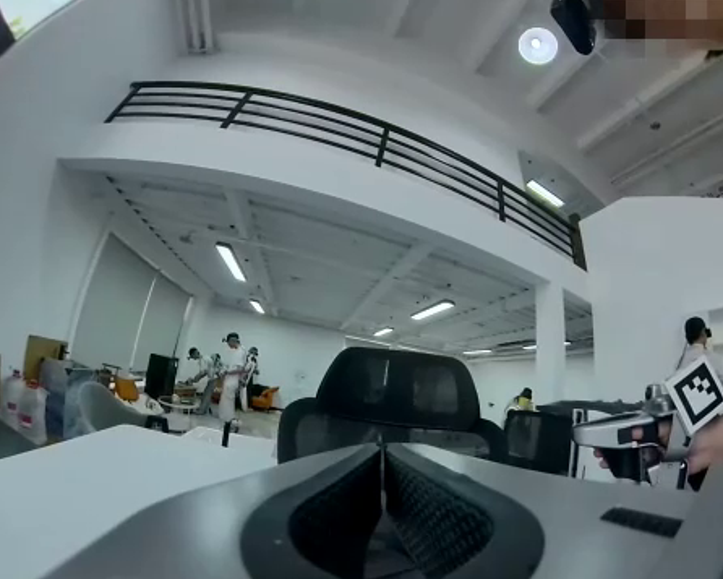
More than 8.1 m between the camera and the surface at (x=550, y=143)?

No.

Which of the surface at (x=480, y=425) and the surface at (x=266, y=276) is at the greater distance from the camera?

The surface at (x=266, y=276).

Checking: how far is the surface at (x=480, y=425) from the surface at (x=266, y=276)?

About 4.250 m.

